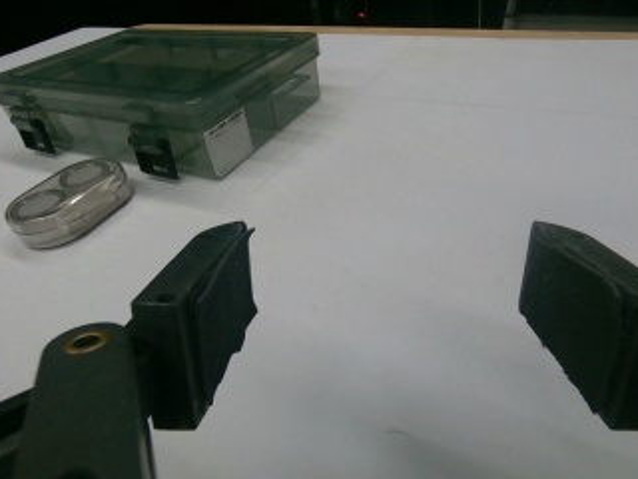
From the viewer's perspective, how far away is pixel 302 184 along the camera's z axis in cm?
24.4

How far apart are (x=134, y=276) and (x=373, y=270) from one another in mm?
109

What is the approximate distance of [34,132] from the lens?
306mm

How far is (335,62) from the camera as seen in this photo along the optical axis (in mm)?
395

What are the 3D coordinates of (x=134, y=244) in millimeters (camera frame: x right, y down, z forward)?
(-91, 2, 224)

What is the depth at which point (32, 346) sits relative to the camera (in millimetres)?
181

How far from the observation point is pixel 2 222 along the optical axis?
0.849ft

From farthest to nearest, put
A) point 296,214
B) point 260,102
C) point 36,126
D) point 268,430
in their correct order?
1. point 36,126
2. point 260,102
3. point 296,214
4. point 268,430

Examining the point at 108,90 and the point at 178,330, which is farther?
the point at 108,90

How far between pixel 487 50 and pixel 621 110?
0.145 metres

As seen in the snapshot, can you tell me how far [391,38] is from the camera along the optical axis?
43.0 cm

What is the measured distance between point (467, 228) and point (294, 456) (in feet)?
0.403

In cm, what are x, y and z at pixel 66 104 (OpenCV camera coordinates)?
(-15.5, -8.3, 27.8)

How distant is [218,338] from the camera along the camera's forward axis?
0.263 feet

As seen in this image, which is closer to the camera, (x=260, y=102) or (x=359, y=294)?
(x=359, y=294)

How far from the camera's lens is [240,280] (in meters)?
0.092

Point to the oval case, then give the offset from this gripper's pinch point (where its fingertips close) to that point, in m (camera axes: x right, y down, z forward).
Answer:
(68, 202), offset (-0.144, -0.025, 0.119)

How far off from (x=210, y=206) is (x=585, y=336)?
20.0cm

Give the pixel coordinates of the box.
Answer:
(164, 84)
